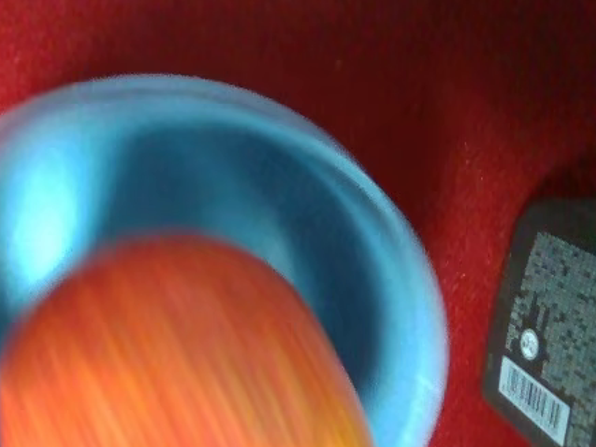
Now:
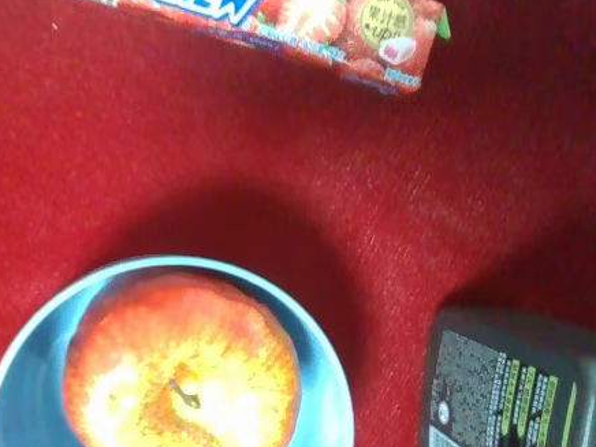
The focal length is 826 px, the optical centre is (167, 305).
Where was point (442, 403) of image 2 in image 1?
[527, 332]
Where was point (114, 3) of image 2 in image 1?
out of view
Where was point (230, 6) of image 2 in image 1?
out of view
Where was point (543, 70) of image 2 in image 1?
out of view
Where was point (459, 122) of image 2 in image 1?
out of view
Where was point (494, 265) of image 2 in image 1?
out of view
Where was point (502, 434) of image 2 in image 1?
out of view
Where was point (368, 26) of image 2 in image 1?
out of view
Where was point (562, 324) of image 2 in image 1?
out of view
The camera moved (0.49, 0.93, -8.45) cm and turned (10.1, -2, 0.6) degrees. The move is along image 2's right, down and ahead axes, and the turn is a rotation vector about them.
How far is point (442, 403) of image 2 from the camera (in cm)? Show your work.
Same point in image 1: (527, 332)
Lens distortion: small
Without the rotation = (527, 332) rotated by (-10.1, 2, -0.6) degrees = (571, 478)
Disparity in x = 571 - 442 = 129 px
Pixels from centre = 571 - 167 = 404 px
Depth = (focal length × move right - pixels from centre × move ahead) / disparity = (826 × 0.49 - 404 × (-8.45)) / 129 = (404.74 - (-3413.8)) / 129 = 3818.54 / 129 = 29.6 cm
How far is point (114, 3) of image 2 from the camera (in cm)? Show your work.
Same point in image 1: out of view, so can't triangulate
Estimated depth ≈ 27.4 cm
